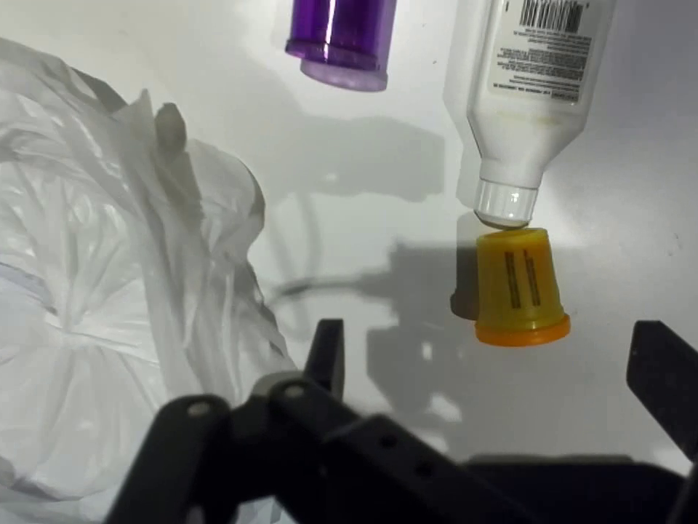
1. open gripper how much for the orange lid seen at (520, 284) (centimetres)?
The orange lid seen at (520, 284): about 4.2 cm.
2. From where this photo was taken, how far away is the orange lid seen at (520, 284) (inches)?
I'd say 10.9 in.
